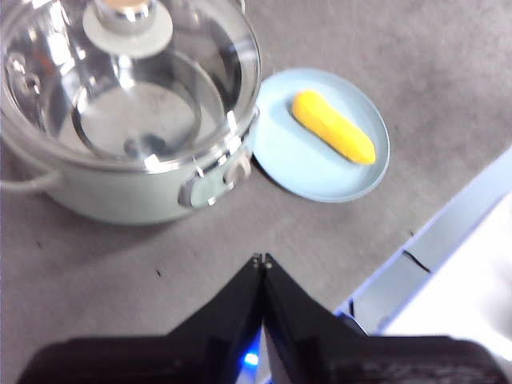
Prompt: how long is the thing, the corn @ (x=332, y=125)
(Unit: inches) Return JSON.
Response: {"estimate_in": 5.4}

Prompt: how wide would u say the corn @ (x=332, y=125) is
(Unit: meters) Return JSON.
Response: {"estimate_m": 0.041}

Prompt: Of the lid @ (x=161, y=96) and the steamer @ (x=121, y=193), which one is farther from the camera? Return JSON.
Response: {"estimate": "lid"}

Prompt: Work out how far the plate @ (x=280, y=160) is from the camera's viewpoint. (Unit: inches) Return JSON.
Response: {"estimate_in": 18.3}

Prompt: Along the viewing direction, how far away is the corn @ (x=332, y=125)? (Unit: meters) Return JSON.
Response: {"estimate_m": 0.470}

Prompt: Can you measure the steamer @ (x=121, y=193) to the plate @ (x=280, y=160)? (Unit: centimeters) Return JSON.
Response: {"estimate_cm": 21.6}

